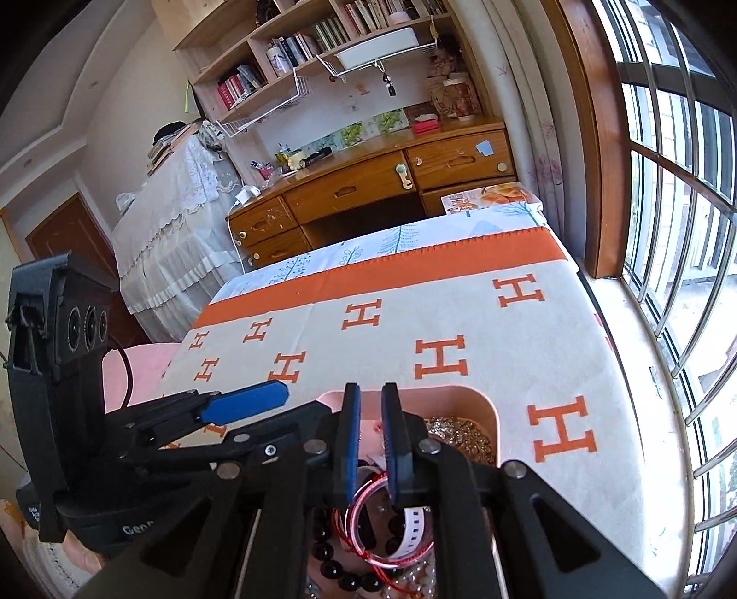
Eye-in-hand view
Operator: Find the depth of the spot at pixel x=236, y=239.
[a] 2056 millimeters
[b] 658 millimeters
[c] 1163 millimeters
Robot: [c]
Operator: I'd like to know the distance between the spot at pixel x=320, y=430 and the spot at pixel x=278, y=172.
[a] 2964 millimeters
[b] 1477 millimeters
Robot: [b]
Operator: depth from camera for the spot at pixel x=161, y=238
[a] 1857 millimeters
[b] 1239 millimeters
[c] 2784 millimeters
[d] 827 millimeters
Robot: [b]
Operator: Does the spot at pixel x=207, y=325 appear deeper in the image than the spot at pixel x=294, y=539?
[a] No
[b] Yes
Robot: [b]
